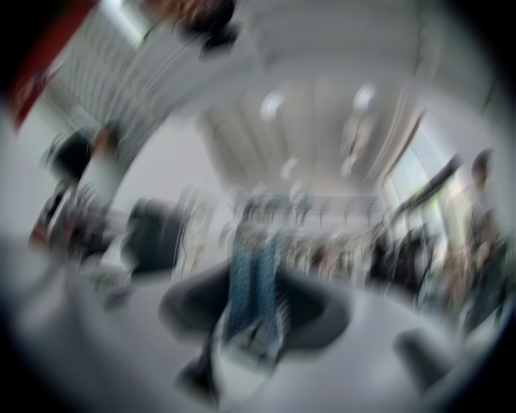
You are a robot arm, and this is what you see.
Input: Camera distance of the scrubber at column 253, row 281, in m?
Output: Approximately 0.09 meters.
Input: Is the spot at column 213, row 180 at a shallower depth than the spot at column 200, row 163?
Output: No
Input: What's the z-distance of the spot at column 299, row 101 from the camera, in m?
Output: The camera is 3.14 meters from the spot at column 299, row 101.
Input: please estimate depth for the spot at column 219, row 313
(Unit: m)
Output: 0.07 meters from the camera.
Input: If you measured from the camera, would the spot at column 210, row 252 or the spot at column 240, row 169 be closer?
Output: the spot at column 210, row 252
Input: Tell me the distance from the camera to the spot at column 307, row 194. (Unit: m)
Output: 5.60 meters from the camera.
